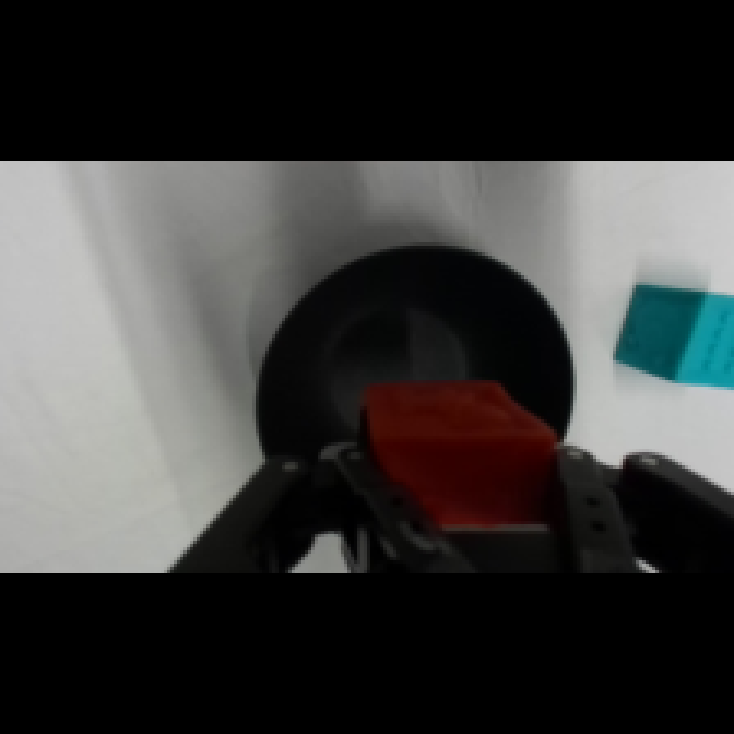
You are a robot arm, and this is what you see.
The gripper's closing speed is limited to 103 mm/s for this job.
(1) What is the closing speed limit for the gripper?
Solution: The limit is 103 mm/s.
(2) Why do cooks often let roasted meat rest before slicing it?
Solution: Resting helps the meat hold on to its juices when it is cut.
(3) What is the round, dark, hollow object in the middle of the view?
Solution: It is a black bowl.
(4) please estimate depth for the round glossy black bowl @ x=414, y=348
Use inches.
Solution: 10.3
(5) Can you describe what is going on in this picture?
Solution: A dark two-fingered gripper is holding a red block over a round black bowl. The bowl sits on a pale, whitish surface, and a teal block lies off to the right. Black bands fill the top and bottom of the picture.
